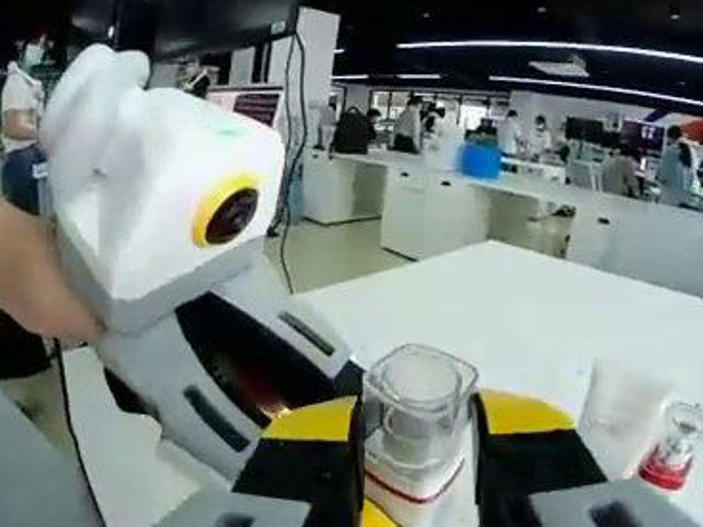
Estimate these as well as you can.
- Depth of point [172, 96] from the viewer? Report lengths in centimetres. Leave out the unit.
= 11.3
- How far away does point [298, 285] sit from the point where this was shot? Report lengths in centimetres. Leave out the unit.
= 255.4
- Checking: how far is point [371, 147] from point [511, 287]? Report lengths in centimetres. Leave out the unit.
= 356.5
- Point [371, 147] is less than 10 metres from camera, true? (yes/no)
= yes
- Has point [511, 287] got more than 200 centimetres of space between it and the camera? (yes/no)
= no
